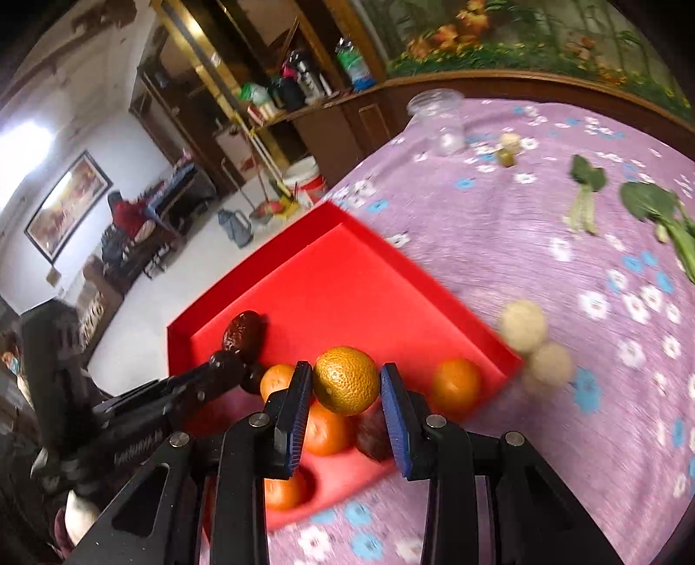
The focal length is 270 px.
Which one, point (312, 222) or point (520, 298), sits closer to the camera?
point (520, 298)

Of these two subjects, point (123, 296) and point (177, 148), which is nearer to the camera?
point (123, 296)

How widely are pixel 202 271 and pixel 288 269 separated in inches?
89.45

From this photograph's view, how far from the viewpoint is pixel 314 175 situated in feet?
5.556

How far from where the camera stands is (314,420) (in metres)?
0.145

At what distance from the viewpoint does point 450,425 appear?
0.246 feet

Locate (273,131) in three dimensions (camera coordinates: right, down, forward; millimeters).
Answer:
(-530, -1266, 1676)

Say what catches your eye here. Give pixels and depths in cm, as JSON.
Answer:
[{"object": "purple flowery cloth", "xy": [544, 269], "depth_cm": 16.6}, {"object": "orange", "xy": [346, 379], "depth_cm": 11.2}]

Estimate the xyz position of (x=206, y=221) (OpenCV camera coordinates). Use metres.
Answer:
(-1.768, -1.023, 3.036)

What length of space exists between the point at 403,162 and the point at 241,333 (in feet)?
1.005

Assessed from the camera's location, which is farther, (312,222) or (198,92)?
(198,92)

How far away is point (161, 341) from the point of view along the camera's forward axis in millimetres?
1821

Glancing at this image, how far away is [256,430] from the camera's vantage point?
72 millimetres

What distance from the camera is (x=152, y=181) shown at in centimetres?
325.6

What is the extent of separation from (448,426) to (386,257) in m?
0.163

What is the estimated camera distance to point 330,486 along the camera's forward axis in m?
0.140

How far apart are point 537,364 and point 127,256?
3.918 metres

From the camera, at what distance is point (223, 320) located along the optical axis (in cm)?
27.0
